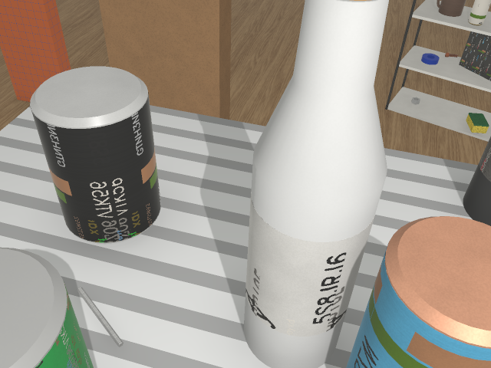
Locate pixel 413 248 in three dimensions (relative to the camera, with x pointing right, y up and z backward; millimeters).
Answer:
(69, -26, -197)

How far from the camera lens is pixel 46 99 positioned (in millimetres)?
298

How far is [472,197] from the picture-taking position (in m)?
0.383

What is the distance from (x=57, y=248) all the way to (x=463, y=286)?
277 millimetres

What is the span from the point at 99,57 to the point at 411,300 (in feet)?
7.832

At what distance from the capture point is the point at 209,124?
479 millimetres

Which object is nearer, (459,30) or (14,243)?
(14,243)

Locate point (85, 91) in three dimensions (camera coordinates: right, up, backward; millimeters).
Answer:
(-103, 59, -306)

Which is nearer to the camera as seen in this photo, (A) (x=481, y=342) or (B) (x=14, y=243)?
(A) (x=481, y=342)

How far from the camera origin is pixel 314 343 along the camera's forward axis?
264 mm

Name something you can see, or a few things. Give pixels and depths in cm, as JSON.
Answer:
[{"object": "can", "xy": [100, 151], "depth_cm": 29.7}]

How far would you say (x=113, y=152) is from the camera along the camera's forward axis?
301 mm

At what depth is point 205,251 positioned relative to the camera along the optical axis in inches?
13.86

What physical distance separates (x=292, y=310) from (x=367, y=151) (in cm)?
9.7

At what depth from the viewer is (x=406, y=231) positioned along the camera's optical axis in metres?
0.205

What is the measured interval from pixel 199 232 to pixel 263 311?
0.405ft

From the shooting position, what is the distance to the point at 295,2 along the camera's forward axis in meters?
2.980

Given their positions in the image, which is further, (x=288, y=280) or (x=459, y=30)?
(x=459, y=30)
